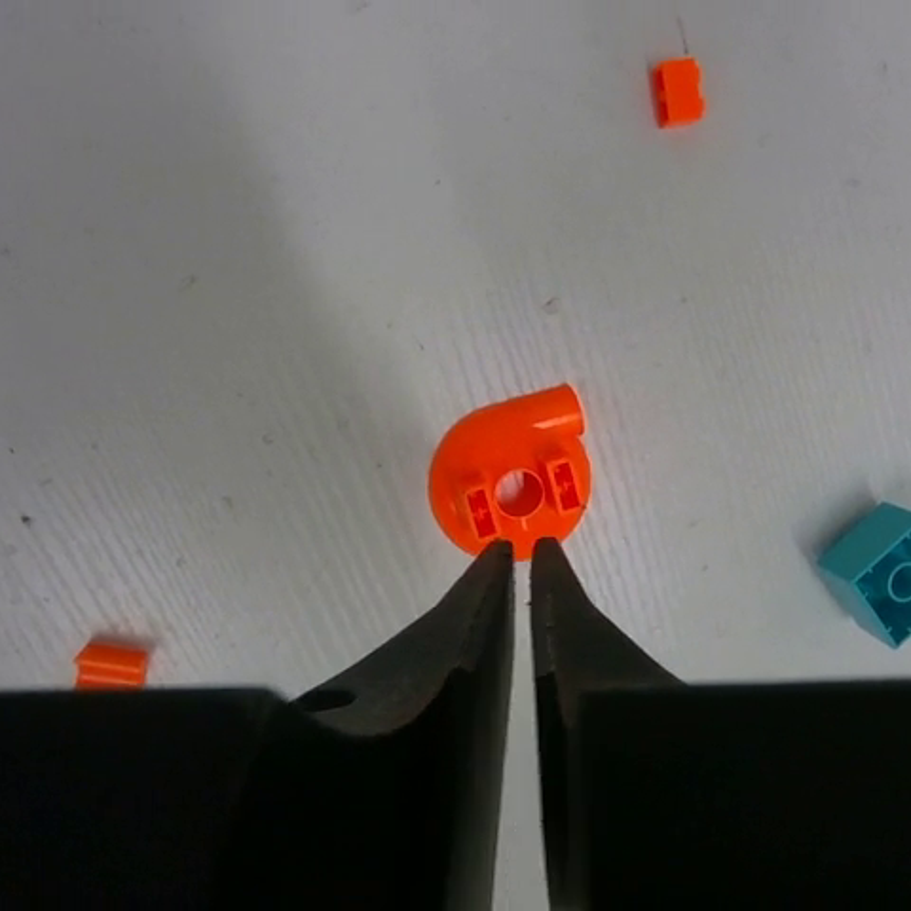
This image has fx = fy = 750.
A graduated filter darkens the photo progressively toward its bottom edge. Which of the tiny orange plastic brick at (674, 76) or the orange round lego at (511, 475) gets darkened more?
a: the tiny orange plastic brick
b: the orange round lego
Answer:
b: the orange round lego
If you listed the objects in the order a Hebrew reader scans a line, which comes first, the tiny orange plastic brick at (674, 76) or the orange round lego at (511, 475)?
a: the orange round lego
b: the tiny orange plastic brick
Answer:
b: the tiny orange plastic brick
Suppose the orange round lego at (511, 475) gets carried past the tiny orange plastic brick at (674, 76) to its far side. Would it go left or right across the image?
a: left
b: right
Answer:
b: right
